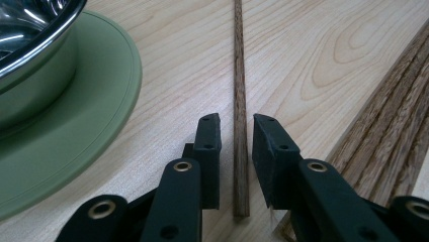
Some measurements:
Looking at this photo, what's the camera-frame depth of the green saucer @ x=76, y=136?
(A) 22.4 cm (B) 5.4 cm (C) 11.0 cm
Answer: (C)
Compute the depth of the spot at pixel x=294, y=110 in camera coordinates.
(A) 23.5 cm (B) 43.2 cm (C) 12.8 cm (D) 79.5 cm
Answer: (C)
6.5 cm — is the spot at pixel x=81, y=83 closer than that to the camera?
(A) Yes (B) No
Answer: (B)
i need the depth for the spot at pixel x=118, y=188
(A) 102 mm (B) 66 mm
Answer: (A)
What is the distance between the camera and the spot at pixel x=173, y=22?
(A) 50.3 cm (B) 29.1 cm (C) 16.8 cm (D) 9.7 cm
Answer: (C)
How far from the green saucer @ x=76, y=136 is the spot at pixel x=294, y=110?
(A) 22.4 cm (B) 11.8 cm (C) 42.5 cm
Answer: (B)
